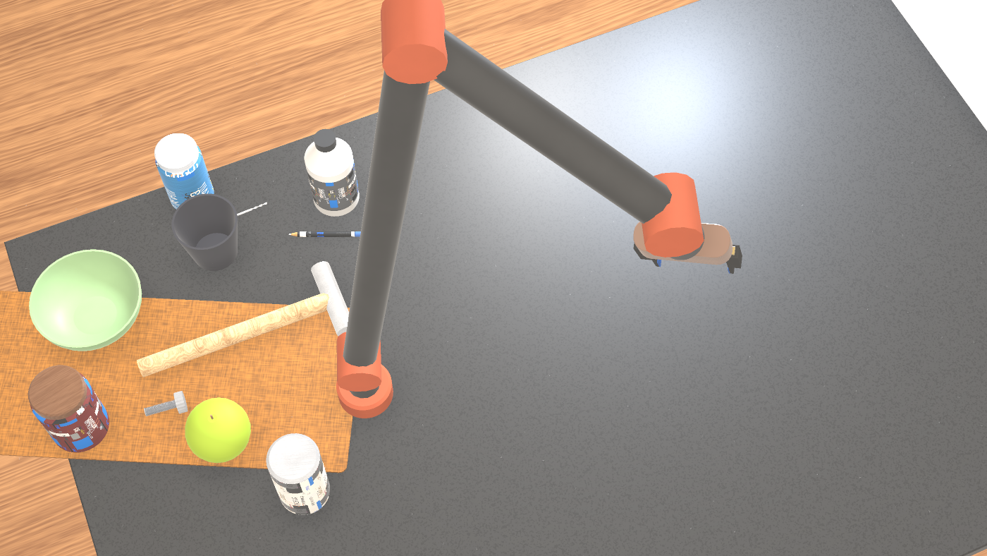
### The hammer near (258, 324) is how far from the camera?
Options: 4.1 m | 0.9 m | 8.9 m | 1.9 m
1.9 m

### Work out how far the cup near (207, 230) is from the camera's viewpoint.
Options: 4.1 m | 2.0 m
2.0 m

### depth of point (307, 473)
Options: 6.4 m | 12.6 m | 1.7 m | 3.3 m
1.7 m

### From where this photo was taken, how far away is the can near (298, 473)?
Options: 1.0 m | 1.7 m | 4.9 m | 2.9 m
1.7 m

